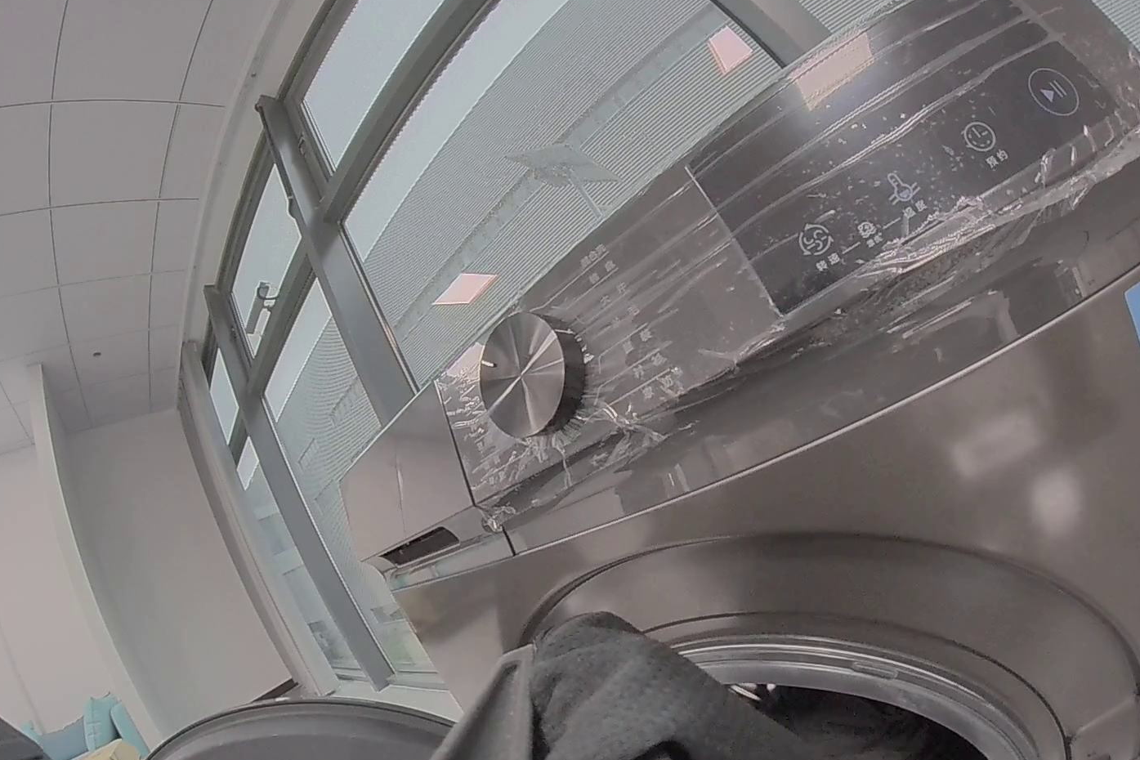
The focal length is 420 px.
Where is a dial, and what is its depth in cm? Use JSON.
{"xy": [527, 372], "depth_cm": 20.1}
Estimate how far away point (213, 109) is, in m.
1.38
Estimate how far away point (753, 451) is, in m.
0.16
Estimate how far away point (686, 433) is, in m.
0.17
